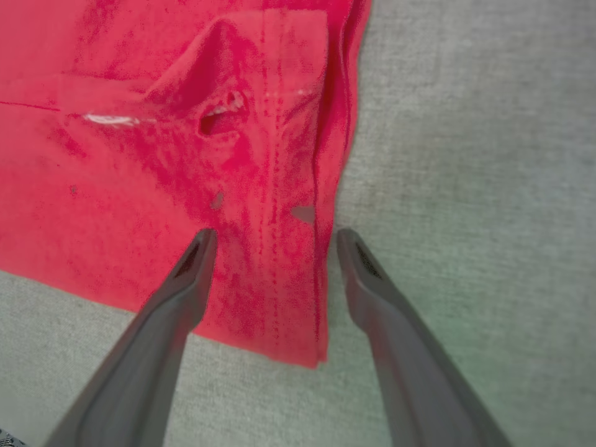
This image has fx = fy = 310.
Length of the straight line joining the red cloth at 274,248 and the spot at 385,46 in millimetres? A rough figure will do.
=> 77mm.
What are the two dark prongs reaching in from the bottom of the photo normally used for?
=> Gripping and picking things up
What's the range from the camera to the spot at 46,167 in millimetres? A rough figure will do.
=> 131mm.
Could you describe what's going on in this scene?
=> A piece of bright red fabric lies folded and wrinkled on a plain grayish surface. Two dark gripper fingers reach in from the bottom, near a corner of the fabric. The fabric has a stitched seam along one edge and a small gap among its folds.
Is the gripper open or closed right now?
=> Open
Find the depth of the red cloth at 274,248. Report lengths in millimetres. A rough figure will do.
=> 107mm.
